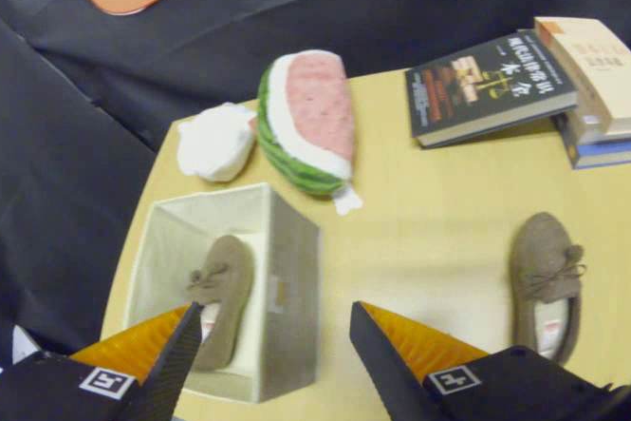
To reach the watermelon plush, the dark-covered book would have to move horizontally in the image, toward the left.
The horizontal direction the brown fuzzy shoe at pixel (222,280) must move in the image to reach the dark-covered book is right.
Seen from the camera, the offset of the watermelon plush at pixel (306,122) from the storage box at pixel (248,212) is 3.1 inches to the right, 5.5 inches up and 0.9 inches forward.
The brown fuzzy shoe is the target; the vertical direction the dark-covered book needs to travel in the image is down.
